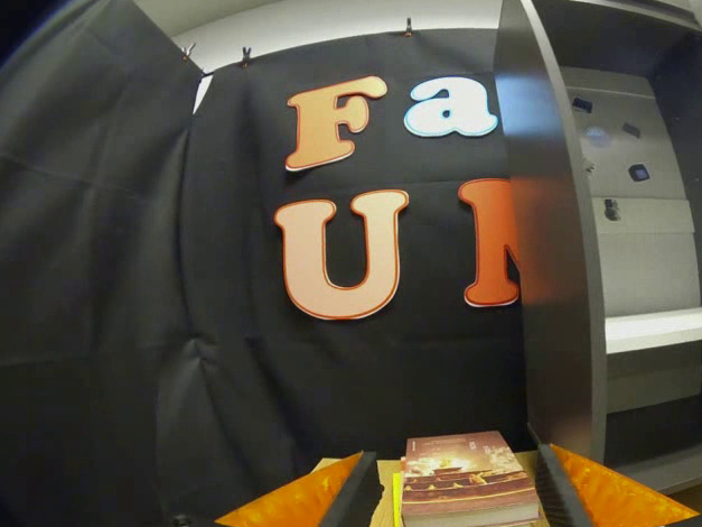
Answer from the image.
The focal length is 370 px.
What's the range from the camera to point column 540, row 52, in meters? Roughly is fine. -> 0.32 m.
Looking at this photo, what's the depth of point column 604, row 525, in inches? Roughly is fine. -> 2 in.
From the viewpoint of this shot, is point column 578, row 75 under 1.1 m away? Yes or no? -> Yes.
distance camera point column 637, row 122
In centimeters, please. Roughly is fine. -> 51 cm.
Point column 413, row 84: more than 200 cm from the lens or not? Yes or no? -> No.
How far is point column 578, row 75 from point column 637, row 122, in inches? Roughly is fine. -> 7 in.
